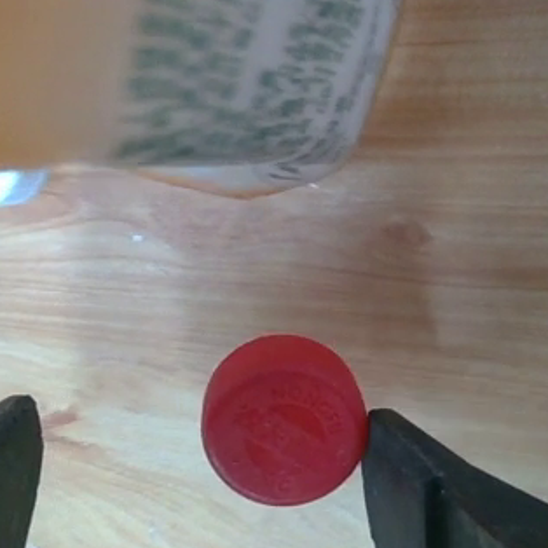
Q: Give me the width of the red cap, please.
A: 1.1 inches
